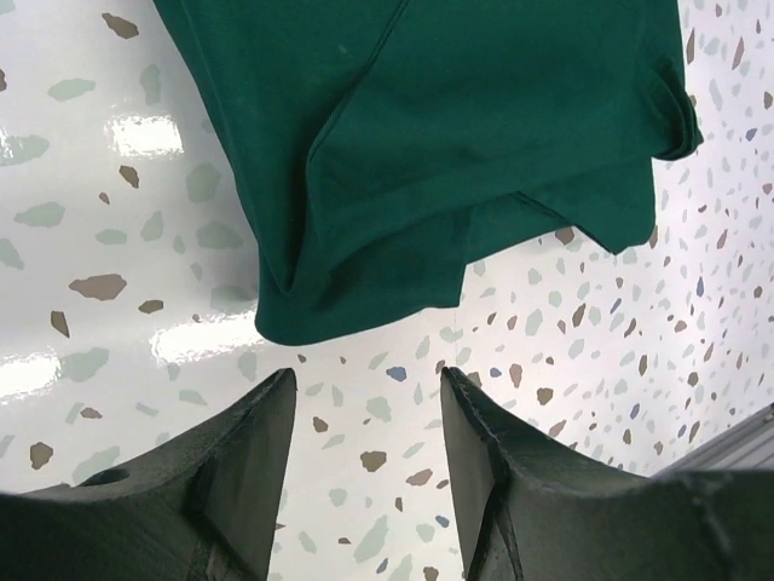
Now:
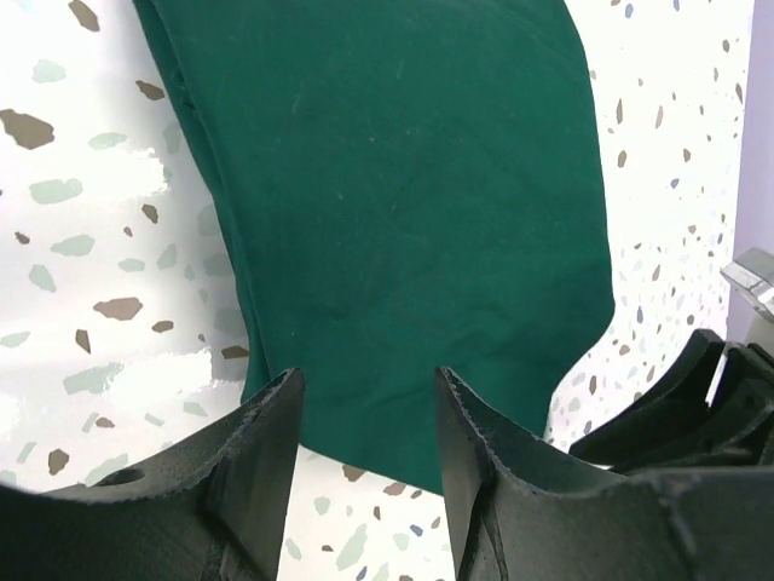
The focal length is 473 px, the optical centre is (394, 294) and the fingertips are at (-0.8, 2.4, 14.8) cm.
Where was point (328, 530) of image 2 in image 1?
[344, 523]
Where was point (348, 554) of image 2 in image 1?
[368, 547]
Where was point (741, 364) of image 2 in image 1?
out of view
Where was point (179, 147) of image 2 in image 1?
[161, 95]
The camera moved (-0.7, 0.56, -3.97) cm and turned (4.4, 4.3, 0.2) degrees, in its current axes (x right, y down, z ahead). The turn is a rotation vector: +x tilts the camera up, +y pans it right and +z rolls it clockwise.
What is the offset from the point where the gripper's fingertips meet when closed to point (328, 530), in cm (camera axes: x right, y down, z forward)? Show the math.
Match in image 1: (344, 523)
Lens distortion: small
Without the rotation = (344, 523) rotated by (-4.4, -4.3, -0.2) degrees = (306, 573)
Disparity in y = 573 - 530 = 43 px
Pixels from centre = 573 - 294 = 279 px
Depth = (focal length × move down - pixels from centre × move ahead) / disparity = (473 × 0.56 - 279 × (-3.97)) / 43 = (264.88 - (-1107.63)) / 43 = 1372.51 / 43 = 31.9 cm
Right of the camera ≈ -4.6 cm
Down from the camera ≈ 16.1 cm
From the fingertips = (right, down, depth) - fingertips = (-4.6, 16.1, 31.9) - (-0.8, 2.4, 14.8) = (-3.8, 13.7, 17.1) cm
Would the fingertips close on that exact spot? no
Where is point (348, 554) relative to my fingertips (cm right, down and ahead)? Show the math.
Match in image 1: (368, 547)
Lens distortion: small
Without the rotation = (368, 547) rotated by (-4.4, -4.3, -0.2) degrees = (331, 598)
Disparity in y = 598 - 554 = 44 px
Pixels from centre = 598 - 294 = 304 px
Depth = (focal length × move down - pixels from centre × move ahead) / disparity = (473 × 0.56 - 304 × (-3.97)) / 44 = (264.88 - (-1206.88)) / 44 = 1471.76 / 44 = 33.4 cm
Right of the camera ≈ -3.3 cm
Down from the camera ≈ 18.6 cm
From the fingertips = (right, down, depth) - fingertips = (-3.3, 18.6, 33.4) - (-0.8, 2.4, 14.8) = (-2.5, 16.2, 18.6) cm
Would the fingertips close on that exact spot? no
